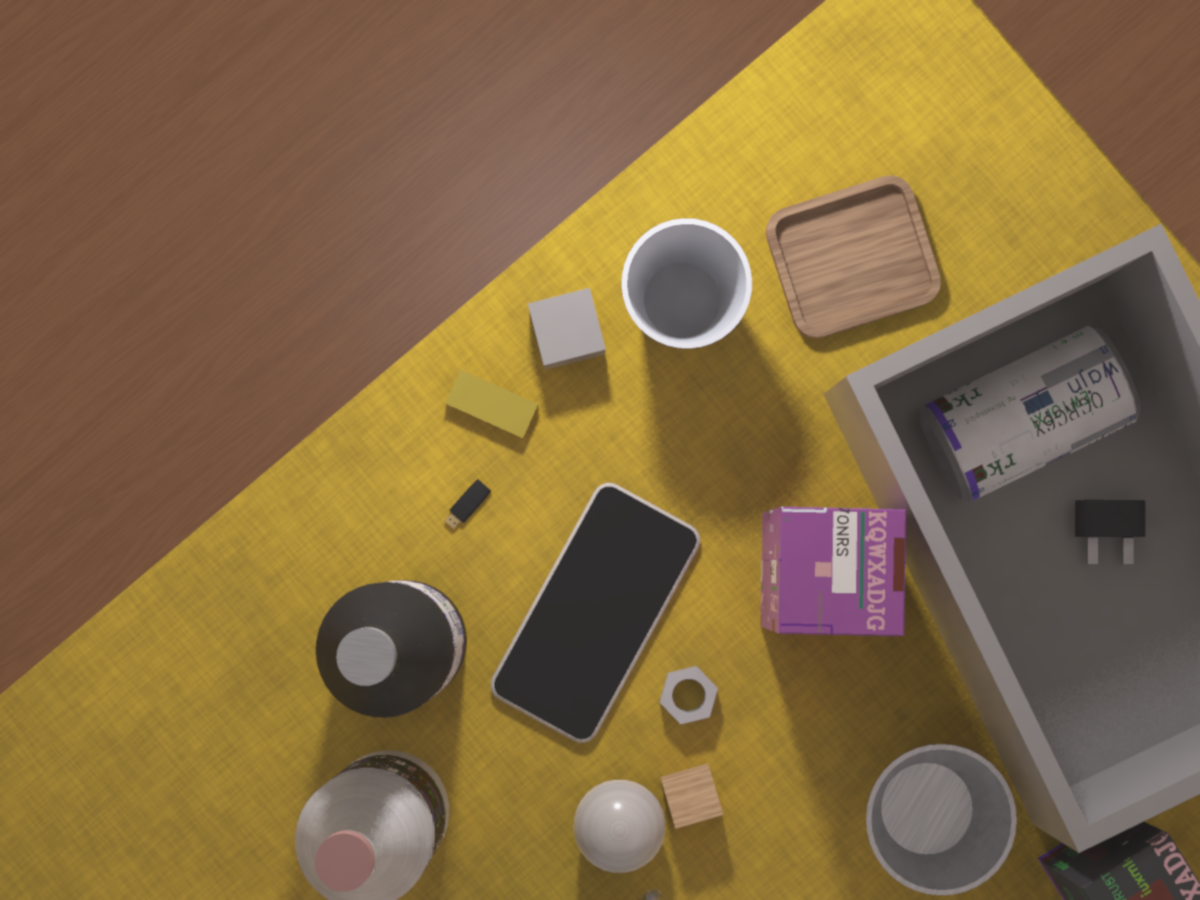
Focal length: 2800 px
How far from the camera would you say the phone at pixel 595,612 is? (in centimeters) 175
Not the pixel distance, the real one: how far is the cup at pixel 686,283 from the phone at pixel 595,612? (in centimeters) 21
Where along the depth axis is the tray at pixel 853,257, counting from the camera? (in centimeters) 176
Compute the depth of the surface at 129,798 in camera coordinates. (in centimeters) 175
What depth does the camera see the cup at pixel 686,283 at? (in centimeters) 176
